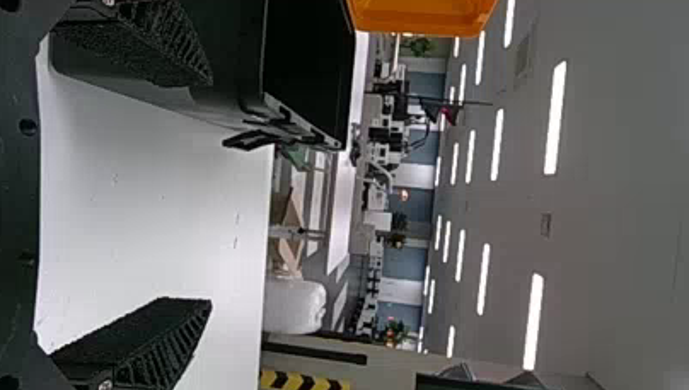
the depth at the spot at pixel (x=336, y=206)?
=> Around 1.56m
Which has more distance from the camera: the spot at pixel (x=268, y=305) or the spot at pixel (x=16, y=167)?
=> The spot at pixel (x=268, y=305)
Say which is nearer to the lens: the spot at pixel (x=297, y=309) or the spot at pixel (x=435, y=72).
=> The spot at pixel (x=297, y=309)
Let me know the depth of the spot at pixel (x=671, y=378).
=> Around 2.15m
